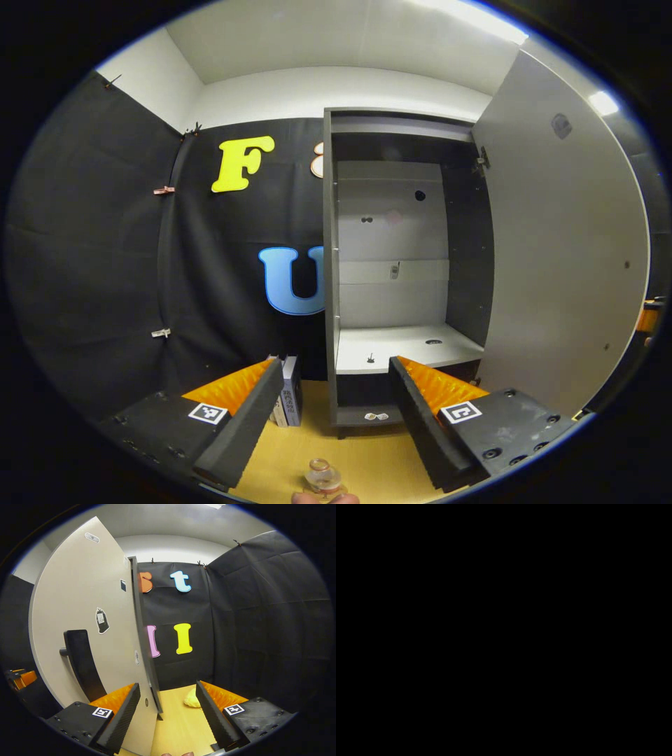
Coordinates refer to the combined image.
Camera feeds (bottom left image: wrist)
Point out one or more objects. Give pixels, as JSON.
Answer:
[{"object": "dark handle", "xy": [82, 663]}, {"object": "tabletop", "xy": [178, 722]}]

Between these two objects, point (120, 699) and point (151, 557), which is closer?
point (120, 699)

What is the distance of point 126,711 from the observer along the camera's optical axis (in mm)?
73

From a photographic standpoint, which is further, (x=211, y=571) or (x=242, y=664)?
(x=211, y=571)

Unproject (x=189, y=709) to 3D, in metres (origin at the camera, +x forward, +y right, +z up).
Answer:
(0.464, 0.120, -0.476)

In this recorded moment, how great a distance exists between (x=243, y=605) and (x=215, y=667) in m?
0.632

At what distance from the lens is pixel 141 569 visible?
82.0 cm

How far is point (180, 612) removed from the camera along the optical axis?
0.875 metres

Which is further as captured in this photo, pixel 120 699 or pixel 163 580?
pixel 163 580

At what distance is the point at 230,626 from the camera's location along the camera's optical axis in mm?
766

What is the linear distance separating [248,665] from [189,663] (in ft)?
1.540

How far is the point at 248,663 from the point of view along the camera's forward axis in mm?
606

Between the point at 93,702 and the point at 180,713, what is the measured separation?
566mm

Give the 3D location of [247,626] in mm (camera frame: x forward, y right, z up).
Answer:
(625, 520, 31)

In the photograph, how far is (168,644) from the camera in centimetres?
85.1

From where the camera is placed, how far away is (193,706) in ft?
1.507

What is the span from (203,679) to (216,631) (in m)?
0.497

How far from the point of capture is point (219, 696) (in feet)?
0.285
